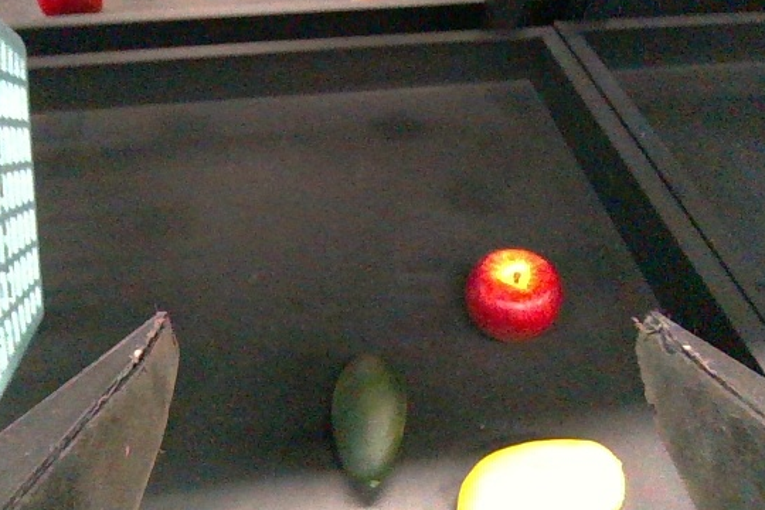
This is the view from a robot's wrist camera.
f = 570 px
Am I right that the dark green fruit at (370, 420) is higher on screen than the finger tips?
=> No.
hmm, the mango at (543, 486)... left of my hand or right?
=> right
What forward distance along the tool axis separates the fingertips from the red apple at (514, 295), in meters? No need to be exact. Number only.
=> 0.29
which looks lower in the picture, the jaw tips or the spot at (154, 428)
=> The spot at (154, 428).
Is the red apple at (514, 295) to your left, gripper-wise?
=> No.
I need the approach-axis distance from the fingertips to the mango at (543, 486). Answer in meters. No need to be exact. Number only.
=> 0.16
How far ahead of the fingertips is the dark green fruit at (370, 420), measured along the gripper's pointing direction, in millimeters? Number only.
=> 198
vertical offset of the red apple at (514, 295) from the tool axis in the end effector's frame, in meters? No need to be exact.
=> down 0.23
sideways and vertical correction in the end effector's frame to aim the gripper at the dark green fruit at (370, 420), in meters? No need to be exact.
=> right 0.01 and down 0.27
